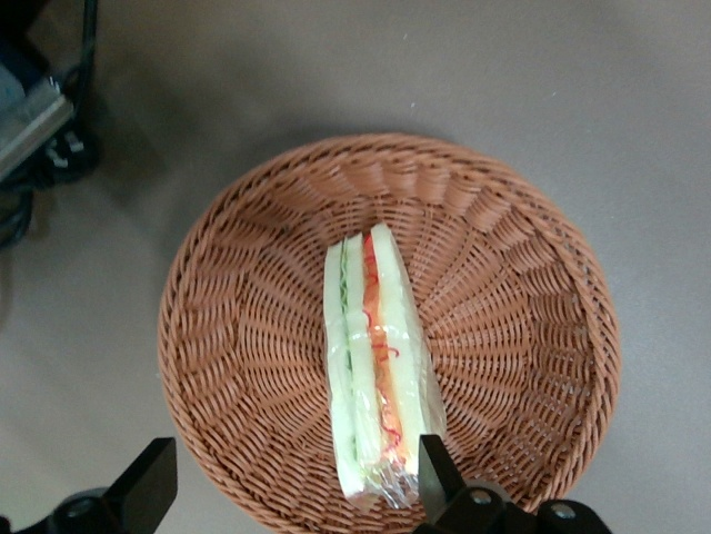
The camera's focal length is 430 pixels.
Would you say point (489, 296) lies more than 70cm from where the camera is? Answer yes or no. no
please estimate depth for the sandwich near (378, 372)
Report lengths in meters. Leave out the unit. 0.228
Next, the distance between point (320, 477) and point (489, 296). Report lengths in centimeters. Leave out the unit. 19.3
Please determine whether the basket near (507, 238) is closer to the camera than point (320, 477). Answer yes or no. yes
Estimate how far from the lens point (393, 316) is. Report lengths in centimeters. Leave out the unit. 24.2
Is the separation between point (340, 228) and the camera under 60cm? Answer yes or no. yes
